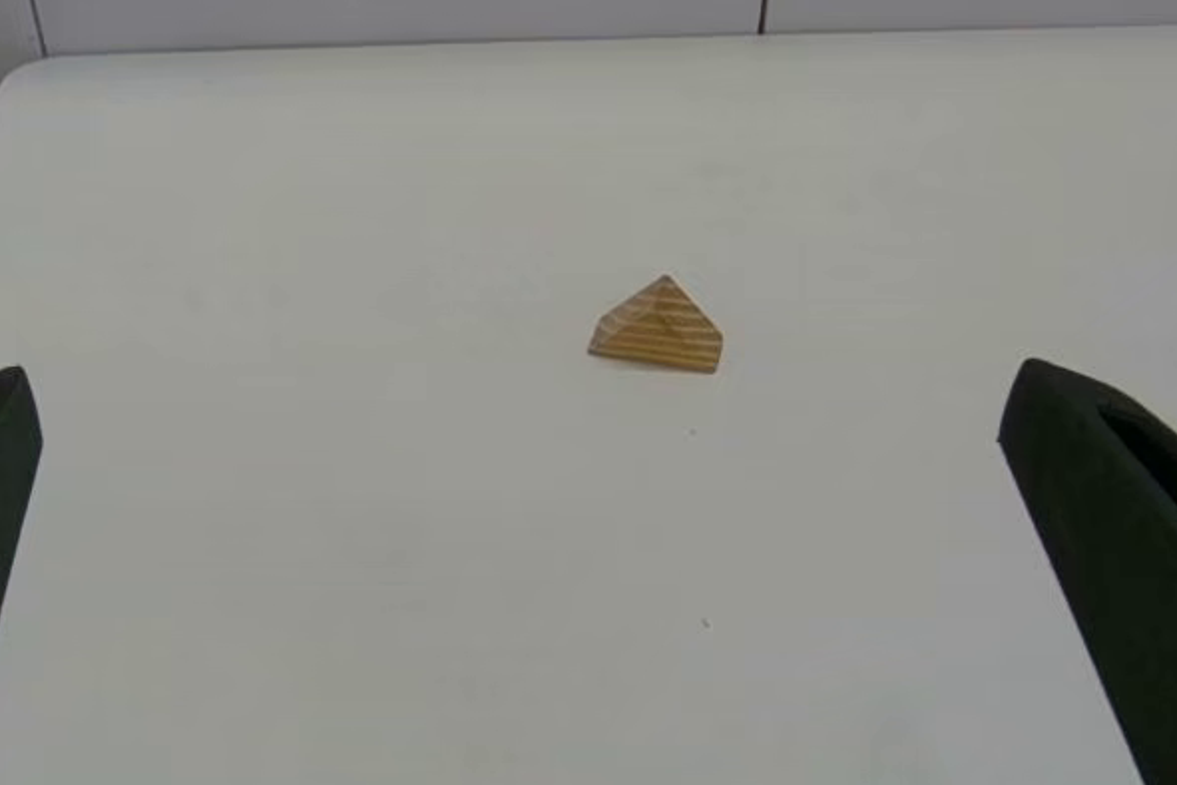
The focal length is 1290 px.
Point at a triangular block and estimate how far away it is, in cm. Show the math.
Pixel: (652, 329)
Endpoints: (607, 311), (717, 329)
Span in the image = sqrt((717 - 607)**2 + (329 - 311)**2) = 111 px
True span ~ 4.2 cm
Distance from the camera = focal length * true span / span in the image = 1290 * 4.2 / 111 = 48.8 cm
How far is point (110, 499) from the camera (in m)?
0.43
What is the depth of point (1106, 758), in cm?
34.3
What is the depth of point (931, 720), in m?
0.35
